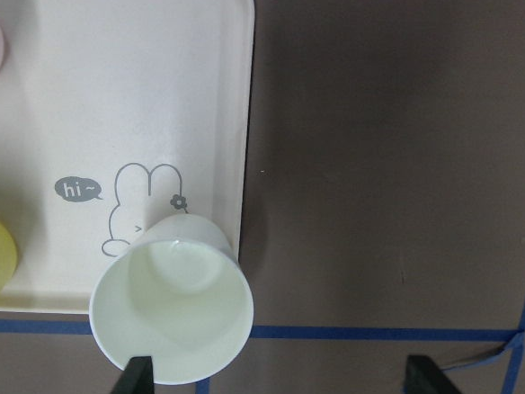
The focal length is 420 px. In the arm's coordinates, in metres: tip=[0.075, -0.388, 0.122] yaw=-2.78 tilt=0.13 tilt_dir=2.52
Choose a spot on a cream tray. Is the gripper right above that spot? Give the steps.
Cream tray: at (142, 104)
Going straight down, the gripper lands at: (257, 257)
Gap right in the picture ~ -0.068 m
Gap up in the picture ~ 0.103 m
Picture right, in the arm's axes = (cos(yaw), sin(yaw)) = (cos(-2.78), sin(-2.78)) = (-0.935, -0.354)
Picture up, in the arm's axes = (-sin(yaw), cos(yaw)) = (0.354, -0.935)
Move = gap right * picture right + gap up * picture up = -0.068 * (-0.935, -0.354) + 0.103 * (0.354, -0.935) = (0.100, -0.072) m
Target = tip + move = (0.075, -0.388) + (0.100, -0.072) = (0.175, -0.460) m
Distance to move = sqrt(0.100**2 + (-0.072)**2) = 0.123 m
Lined up (within 0.02 m)? 0.123 >= 0.02, so no
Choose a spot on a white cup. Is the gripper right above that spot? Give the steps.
White cup: at (173, 315)
Going straight down, the gripper lands at: (257, 257)
Gap right in the picture ~ -0.055 m
Gap up in the picture ~ -0.025 m
Picture right, in the arm's axes = (cos(yaw), sin(yaw)) = (cos(-2.78), sin(-2.78)) = (-0.935, -0.354)
Picture up, in the arm's axes = (-sin(yaw), cos(yaw)) = (0.354, -0.935)
Move = gap right * picture right + gap up * picture up = -0.055 * (-0.935, -0.354) + (-0.025) * (0.354, -0.935) = (0.043, 0.043) m
Target = tip + move = (0.075, -0.388) + (0.043, 0.043) = (0.118, -0.345) m
Distance to move = sqrt(0.043**2 + 0.043**2) = 0.061 m
Lined up (within 0.02 m)? 0.061 >= 0.02, so no
